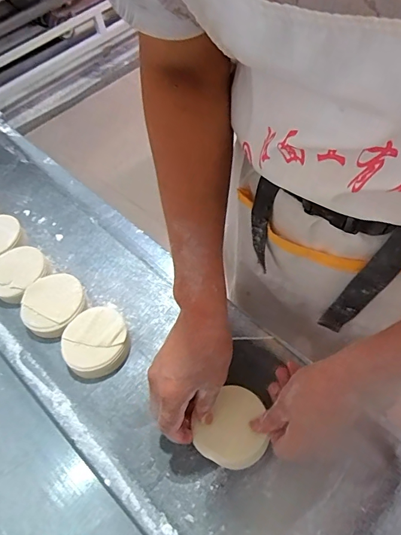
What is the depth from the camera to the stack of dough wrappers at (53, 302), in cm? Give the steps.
Opposite edges: (20, 305), (86, 305)
Actual size across the line of sight ≈ 9.5 cm
Size in pixels = 86 − 20 = 66 px
Focal length ≈ 390 px
Depth = focal length × actual size ÷ size in pixels = 390 × 9.5 ÷ 66 = 56.1 cm
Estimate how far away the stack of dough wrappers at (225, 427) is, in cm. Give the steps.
Opposite edges: (230, 385), (230, 470)
Actual size across the line of sight ≈ 10.1 cm
Size in pixels = 470 − 385 = 85 px
Depth = focal length × actual size ÷ size in pixels = 390 × 10.1 ÷ 85 = 46.3 cm
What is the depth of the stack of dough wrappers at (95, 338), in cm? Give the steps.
Opposite edges: (96, 306), (96, 379)
Actual size across the line of sight ≈ 9.8 cm
Size in pixels = 379 − 306 = 73 px
Depth = focal length × actual size ÷ size in pixels = 390 × 9.8 ÷ 73 = 52.4 cm
